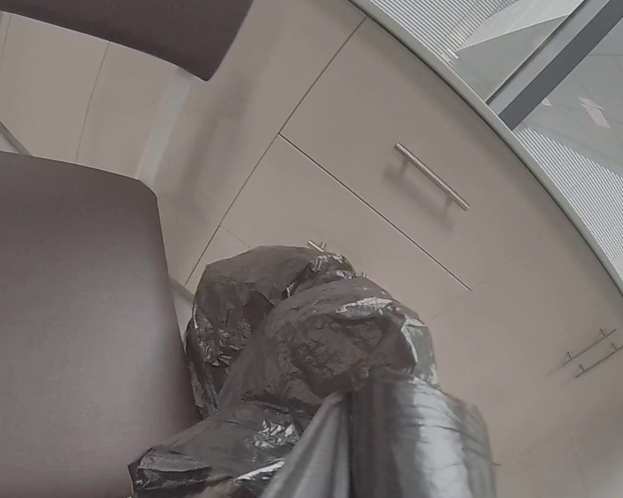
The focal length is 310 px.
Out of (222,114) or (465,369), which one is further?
(465,369)

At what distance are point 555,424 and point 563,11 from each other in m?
1.30

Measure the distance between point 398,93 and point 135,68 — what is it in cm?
45.8

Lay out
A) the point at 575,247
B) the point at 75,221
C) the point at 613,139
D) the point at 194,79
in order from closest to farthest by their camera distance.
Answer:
the point at 75,221, the point at 194,79, the point at 575,247, the point at 613,139

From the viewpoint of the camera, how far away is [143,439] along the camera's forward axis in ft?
0.72

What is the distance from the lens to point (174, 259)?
704mm

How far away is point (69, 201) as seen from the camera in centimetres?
31.4

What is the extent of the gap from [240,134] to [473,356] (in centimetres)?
66.5

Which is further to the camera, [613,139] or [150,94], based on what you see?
[613,139]

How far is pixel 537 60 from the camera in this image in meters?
0.67

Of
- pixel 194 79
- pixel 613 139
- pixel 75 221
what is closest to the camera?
pixel 75 221

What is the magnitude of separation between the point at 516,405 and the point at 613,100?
944 mm

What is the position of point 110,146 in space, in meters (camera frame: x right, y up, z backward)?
(-0.418, 0.205, -0.574)

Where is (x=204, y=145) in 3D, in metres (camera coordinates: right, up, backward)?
(-0.190, 0.179, -0.526)

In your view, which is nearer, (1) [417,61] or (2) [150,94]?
(1) [417,61]

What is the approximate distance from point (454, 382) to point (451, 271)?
0.35 m

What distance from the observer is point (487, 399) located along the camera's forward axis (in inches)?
27.85

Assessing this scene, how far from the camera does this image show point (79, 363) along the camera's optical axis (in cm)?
22.6

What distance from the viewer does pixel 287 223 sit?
1.866 feet

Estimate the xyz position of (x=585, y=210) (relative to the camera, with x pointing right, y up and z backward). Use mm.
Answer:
(895, 120, -788)

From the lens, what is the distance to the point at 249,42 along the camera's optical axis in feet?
1.36

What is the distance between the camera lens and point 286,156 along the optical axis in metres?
0.50

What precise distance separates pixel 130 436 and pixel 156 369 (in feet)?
0.22
